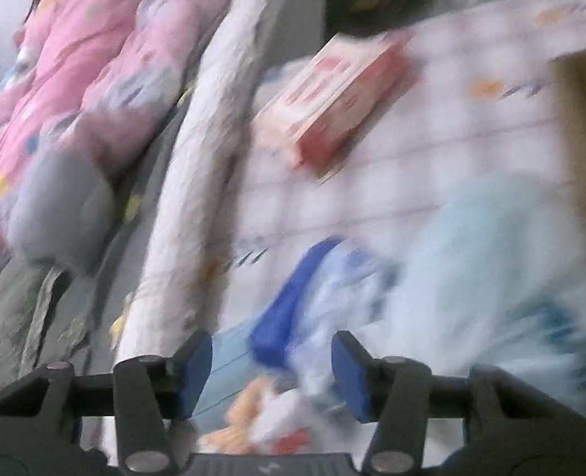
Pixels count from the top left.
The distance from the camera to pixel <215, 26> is 85.7 cm.
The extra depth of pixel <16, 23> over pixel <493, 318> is 183.9 cm.
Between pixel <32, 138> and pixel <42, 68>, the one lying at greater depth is pixel <42, 68>.
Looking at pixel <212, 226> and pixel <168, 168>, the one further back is pixel <168, 168>.
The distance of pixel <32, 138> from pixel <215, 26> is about 66.3 cm.
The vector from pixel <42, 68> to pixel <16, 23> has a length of 143.1 cm.
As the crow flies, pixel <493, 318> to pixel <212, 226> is 37.4 cm.
